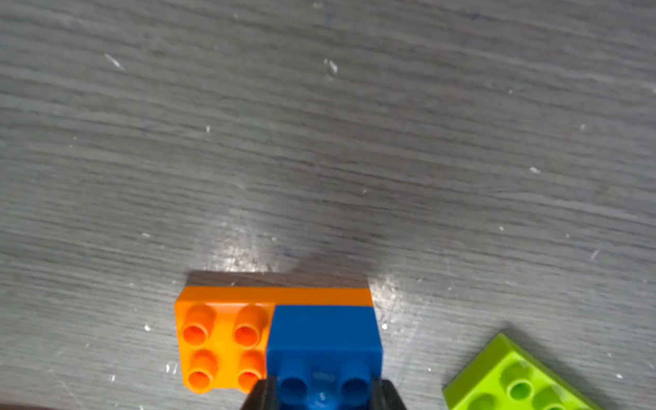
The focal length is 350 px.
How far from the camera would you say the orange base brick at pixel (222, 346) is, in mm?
About 114 mm

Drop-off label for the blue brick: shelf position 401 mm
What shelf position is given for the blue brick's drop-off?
The drop-off shelf position is 401 mm.

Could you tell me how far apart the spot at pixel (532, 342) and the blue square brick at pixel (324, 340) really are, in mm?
About 78 mm

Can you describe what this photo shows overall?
The camera looks down at a grey, wood-grained surface with toy building bricks near its bottom edge. A blue brick is over the right part of an orange brick, with dark gripper tips on either side of it. A green brick lies apart at the lower right, partly cut off by the edge of the photo.

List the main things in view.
Toy bricks, gripper tips, wood-grained surface

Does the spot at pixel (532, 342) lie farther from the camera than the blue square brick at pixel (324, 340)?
Yep

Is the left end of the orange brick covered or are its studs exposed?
The studs at its left end are exposed.

